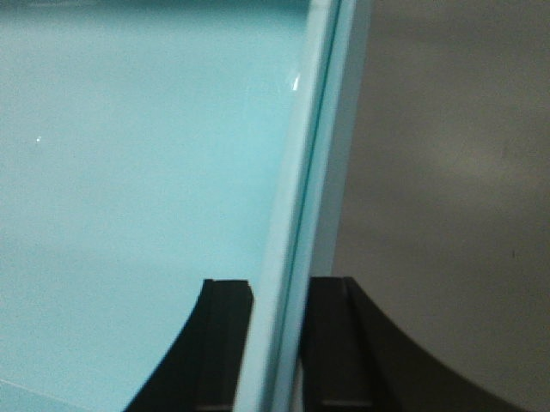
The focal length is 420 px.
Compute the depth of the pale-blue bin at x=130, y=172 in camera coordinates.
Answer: Estimated at 209 millimetres.
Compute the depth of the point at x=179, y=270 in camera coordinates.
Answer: Estimated at 200 millimetres.
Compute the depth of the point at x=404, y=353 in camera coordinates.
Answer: Estimated at 81 millimetres.
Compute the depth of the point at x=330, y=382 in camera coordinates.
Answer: Estimated at 69 millimetres.
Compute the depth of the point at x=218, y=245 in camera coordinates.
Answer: Estimated at 198 millimetres.
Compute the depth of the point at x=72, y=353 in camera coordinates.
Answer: Estimated at 209 millimetres.
